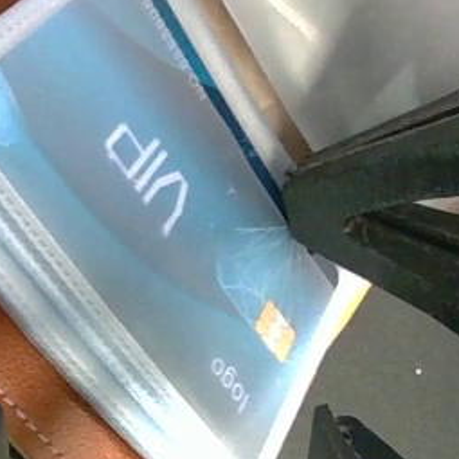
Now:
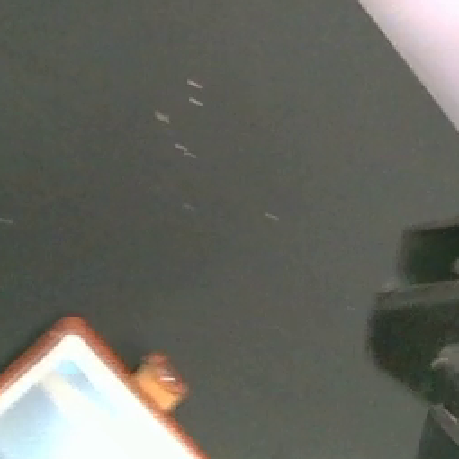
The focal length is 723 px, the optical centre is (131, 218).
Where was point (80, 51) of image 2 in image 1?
out of view
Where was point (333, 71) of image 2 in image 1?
out of view
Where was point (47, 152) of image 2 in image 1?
out of view
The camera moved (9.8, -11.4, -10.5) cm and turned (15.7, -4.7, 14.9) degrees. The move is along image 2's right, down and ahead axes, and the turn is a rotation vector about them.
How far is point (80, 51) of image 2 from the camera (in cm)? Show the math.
Match in image 1: out of view, so can't triangulate
Depth ≈ 40.7 cm
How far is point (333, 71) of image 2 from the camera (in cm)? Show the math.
Match in image 1: out of view, so can't triangulate
Depth ≈ 52.1 cm
